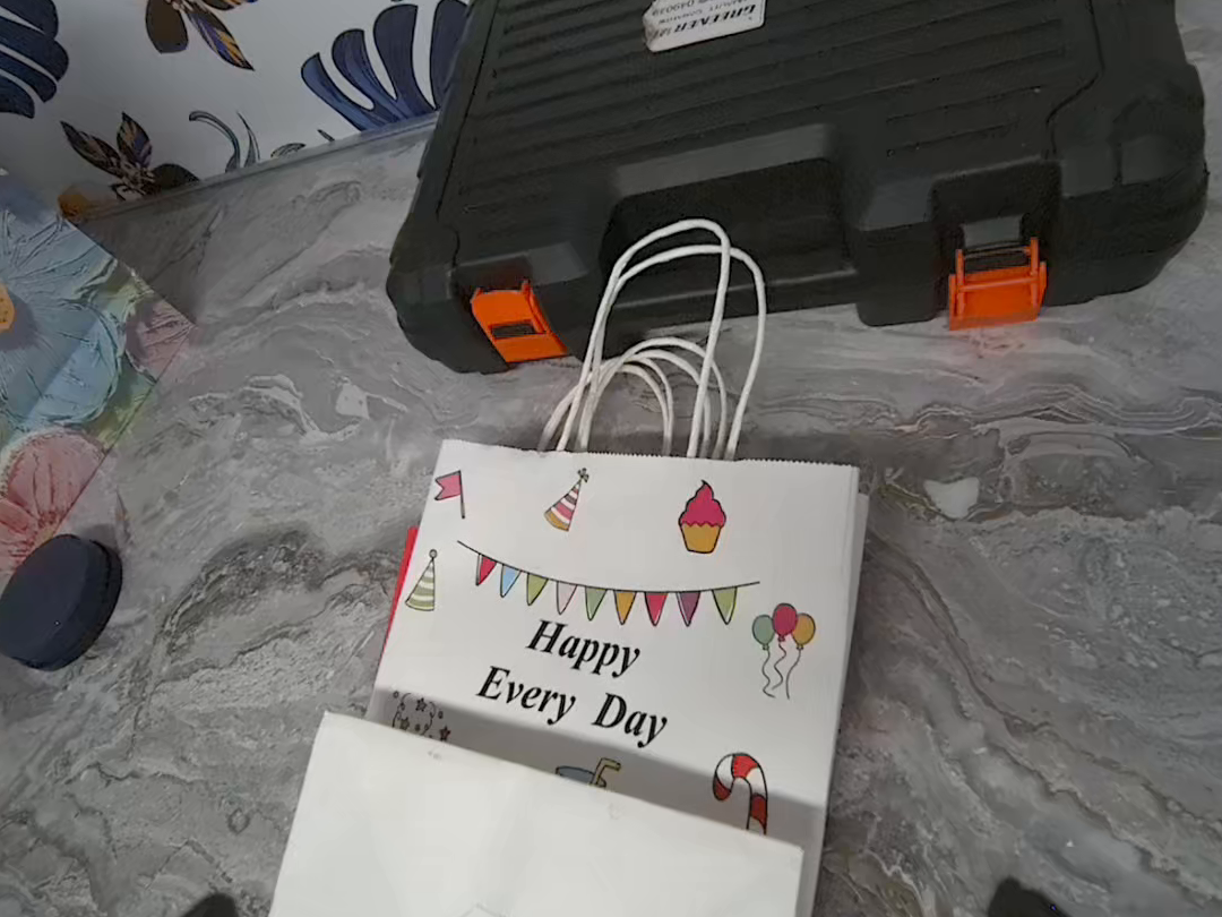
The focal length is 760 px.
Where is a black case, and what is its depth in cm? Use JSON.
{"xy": [957, 84], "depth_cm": 33.0}
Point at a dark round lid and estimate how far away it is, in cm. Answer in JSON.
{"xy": [60, 593], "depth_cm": 48.0}
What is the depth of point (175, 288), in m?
0.631
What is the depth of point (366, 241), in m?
0.566
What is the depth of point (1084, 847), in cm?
26.2
